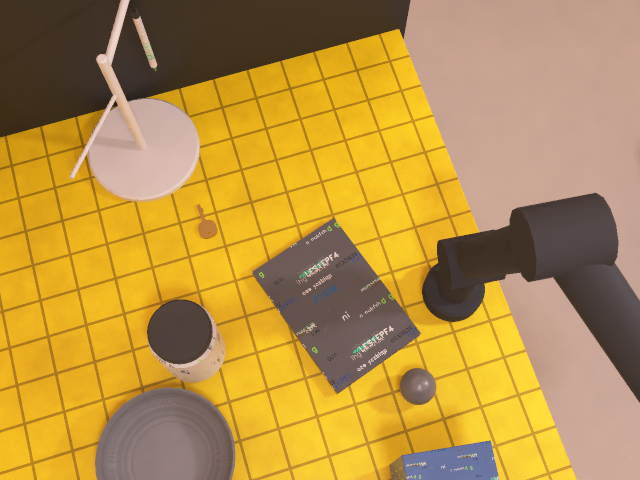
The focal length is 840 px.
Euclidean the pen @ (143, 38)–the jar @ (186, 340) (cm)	38.7
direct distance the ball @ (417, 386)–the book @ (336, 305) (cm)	15.2
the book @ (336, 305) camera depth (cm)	109.9
